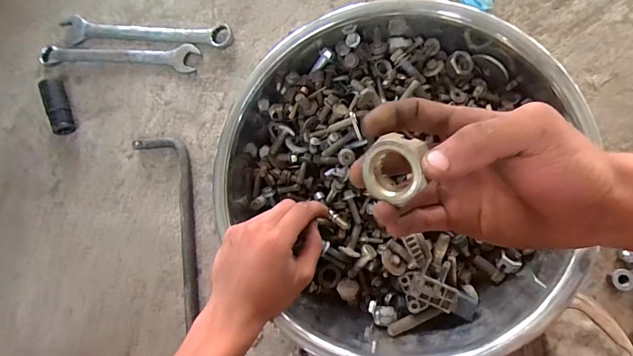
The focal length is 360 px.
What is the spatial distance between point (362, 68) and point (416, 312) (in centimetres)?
26.3

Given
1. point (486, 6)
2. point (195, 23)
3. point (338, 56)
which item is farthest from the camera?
point (195, 23)

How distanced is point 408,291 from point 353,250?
6.9cm

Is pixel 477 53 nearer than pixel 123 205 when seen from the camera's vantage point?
Yes

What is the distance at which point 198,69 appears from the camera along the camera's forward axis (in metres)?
0.510

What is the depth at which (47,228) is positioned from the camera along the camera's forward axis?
0.472m

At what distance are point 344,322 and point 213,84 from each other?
0.358 metres

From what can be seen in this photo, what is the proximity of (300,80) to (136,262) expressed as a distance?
0.325m

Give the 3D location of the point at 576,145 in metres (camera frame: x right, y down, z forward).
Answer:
(0.125, -0.016, 0.173)

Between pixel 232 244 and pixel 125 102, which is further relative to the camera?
pixel 125 102

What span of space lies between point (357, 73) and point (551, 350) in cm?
35.3

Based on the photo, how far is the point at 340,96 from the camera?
39.7 centimetres

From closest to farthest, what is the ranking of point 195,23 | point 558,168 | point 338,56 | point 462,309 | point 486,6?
point 558,168
point 462,309
point 338,56
point 486,6
point 195,23

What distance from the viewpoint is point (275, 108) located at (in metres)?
0.398

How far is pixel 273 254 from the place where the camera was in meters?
0.295

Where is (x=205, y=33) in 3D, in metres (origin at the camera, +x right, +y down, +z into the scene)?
(-0.156, -0.203, 0.505)

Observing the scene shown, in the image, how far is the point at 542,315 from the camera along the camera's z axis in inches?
11.95

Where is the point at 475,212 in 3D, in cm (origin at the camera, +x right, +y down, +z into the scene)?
(10.0, 2.1, 22.5)

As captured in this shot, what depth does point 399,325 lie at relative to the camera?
14.49 inches

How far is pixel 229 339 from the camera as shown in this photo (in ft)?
0.935

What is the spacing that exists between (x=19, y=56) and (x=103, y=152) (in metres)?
0.195

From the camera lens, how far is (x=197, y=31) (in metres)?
0.508
